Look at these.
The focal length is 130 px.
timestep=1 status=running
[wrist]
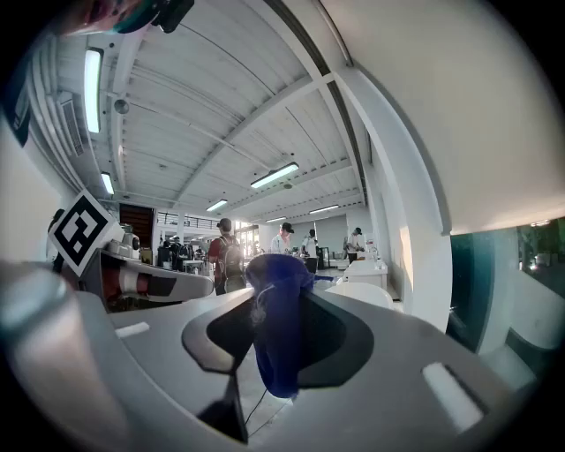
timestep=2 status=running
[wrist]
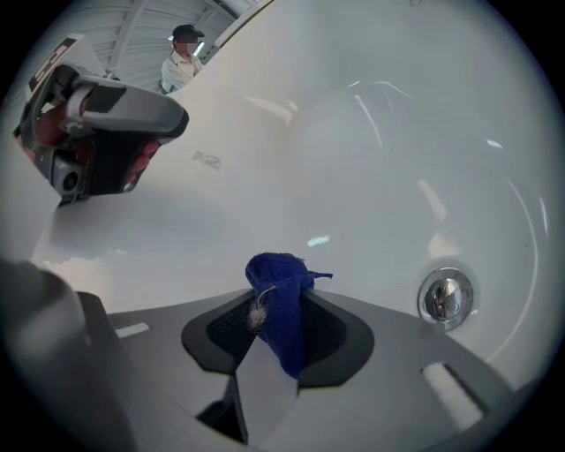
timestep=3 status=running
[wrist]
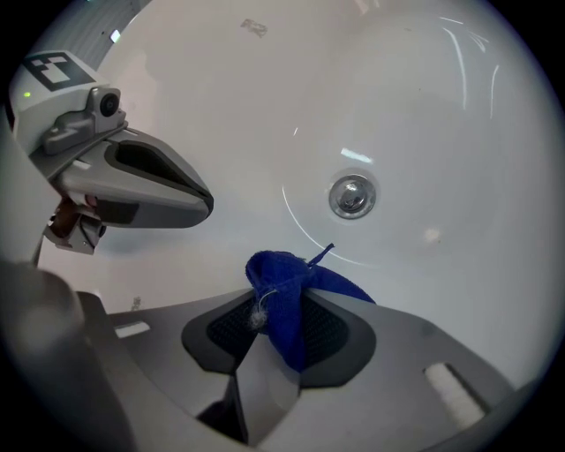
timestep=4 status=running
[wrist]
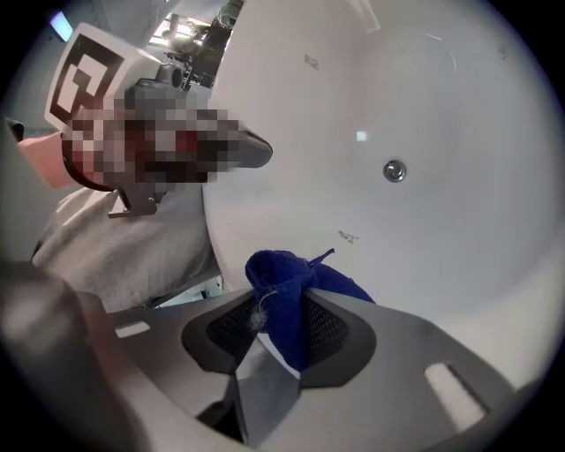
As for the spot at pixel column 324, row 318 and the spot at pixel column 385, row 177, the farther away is the spot at pixel column 385, row 177.
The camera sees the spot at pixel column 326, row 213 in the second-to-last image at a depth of 0.7 ft.
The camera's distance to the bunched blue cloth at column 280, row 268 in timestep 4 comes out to 0.3 ft.
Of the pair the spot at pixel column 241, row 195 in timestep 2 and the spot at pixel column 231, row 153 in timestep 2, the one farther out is the spot at pixel column 231, row 153 in timestep 2.
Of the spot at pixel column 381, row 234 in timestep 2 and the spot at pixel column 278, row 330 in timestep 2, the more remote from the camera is the spot at pixel column 381, row 234 in timestep 2.
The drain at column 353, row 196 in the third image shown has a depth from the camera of 0.6 ft.
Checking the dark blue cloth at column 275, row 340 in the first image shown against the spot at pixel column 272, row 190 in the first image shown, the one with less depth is the dark blue cloth at column 275, row 340 in the first image shown.
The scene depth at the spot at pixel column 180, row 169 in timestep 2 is 0.7 ft.
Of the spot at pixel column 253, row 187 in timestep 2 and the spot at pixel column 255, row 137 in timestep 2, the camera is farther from the spot at pixel column 255, row 137 in timestep 2.
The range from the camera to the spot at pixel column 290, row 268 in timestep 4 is 0.3 ft.
